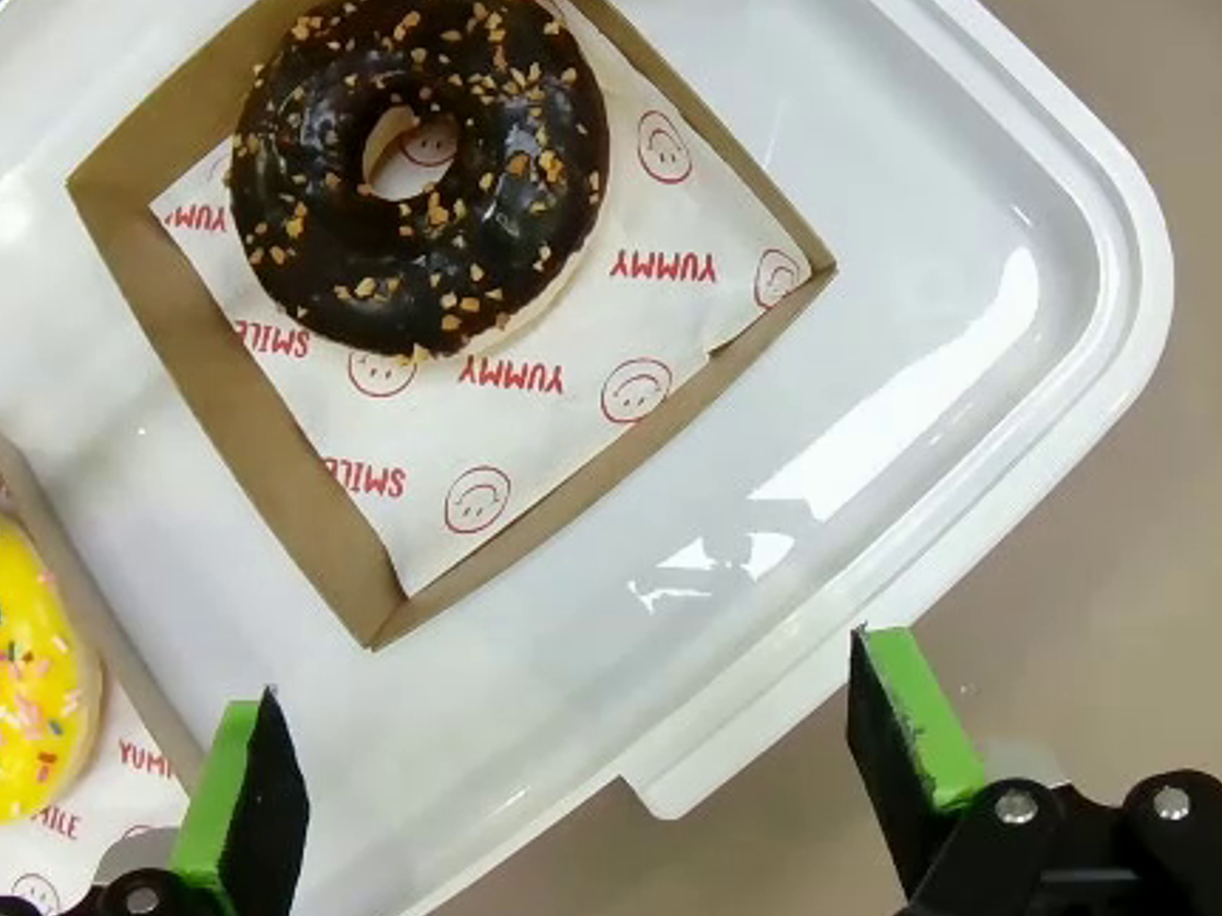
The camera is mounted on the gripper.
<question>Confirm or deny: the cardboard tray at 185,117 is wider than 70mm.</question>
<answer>yes</answer>
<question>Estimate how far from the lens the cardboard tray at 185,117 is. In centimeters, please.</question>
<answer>25.2cm</answer>
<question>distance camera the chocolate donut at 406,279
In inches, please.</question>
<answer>8.6in</answer>
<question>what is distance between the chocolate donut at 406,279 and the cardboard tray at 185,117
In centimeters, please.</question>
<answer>8.4cm</answer>
